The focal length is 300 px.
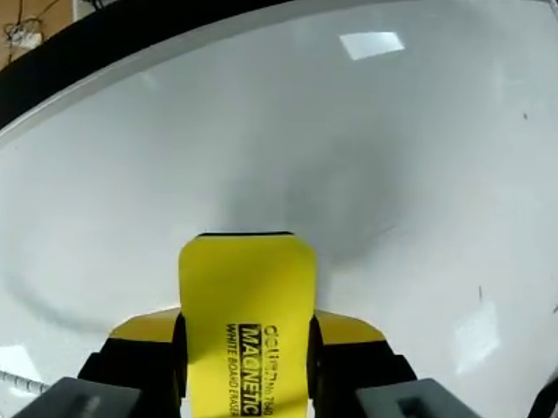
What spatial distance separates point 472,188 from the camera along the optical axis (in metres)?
0.18

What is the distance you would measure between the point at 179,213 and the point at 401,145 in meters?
0.14

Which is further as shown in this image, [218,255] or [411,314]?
[411,314]

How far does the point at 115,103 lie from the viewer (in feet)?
0.52

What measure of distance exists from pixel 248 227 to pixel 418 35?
0.19 metres

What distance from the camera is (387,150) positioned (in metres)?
0.17

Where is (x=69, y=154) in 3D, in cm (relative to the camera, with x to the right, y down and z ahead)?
(-13.4, -3.3, 15.3)

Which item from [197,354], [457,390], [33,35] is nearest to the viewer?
[197,354]

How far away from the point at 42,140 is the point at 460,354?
1.111 feet

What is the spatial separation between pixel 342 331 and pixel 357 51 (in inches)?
6.62

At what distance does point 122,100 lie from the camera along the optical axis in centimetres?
15.8

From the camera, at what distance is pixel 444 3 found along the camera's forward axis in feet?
0.60

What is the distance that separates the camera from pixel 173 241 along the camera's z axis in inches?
6.25

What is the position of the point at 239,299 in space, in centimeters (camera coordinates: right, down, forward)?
(-1.3, 3.1, 9.6)

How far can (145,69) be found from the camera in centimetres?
15.9

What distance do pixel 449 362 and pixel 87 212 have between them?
270 mm

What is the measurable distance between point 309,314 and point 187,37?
0.577ft

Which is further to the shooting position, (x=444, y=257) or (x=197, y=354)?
(x=444, y=257)

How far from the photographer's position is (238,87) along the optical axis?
0.538ft

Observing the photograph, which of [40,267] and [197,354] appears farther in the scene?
[40,267]

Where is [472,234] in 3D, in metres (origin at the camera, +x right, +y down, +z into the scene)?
(0.137, 0.021, 0.176)

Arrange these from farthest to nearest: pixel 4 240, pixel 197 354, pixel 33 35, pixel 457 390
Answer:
pixel 33 35
pixel 457 390
pixel 4 240
pixel 197 354

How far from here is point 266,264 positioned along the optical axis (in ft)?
0.32
